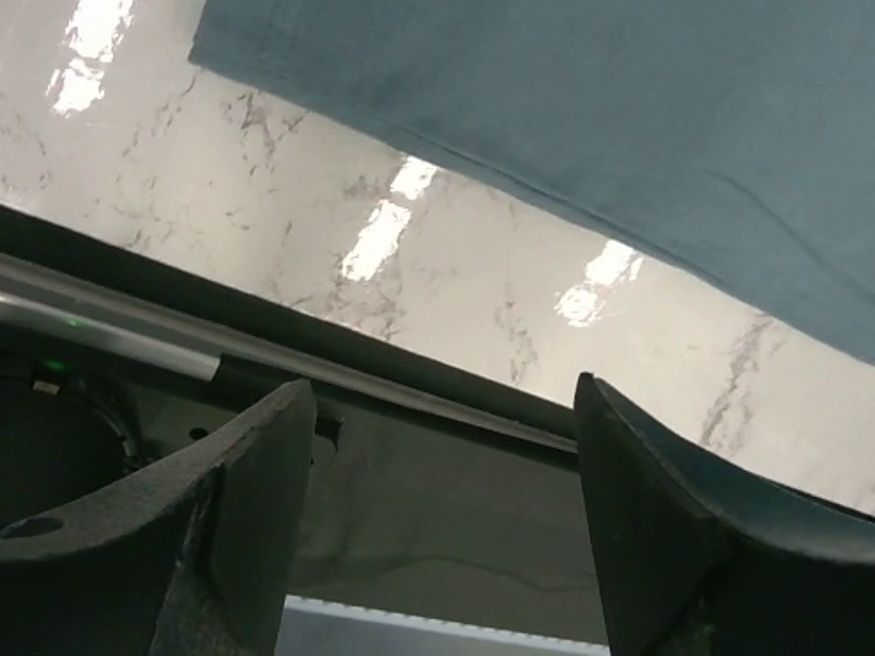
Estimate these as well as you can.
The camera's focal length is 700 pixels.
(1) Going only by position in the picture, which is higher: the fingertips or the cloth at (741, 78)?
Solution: the cloth at (741, 78)
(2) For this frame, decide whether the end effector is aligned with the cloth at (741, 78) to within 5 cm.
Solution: no
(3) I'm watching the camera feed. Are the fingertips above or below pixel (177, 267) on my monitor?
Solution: below
